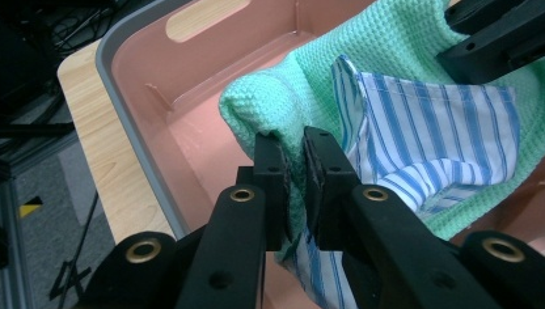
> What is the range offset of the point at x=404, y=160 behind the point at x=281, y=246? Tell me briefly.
Something like 0.030 m.
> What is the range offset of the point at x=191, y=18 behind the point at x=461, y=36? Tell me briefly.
Something like 0.143 m.
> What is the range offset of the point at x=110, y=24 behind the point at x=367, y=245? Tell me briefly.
Something like 1.363 m.
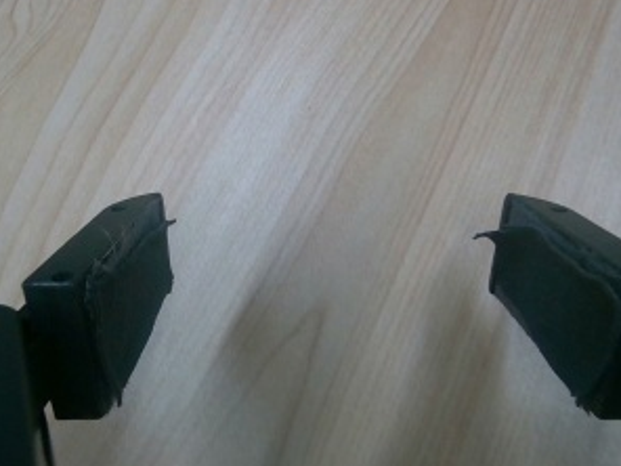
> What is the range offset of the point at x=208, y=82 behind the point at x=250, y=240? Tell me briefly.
Something like 0.021 m.
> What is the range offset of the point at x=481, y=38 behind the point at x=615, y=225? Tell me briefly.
Something like 0.024 m.
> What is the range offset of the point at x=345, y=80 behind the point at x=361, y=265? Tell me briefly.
Something like 0.021 m.
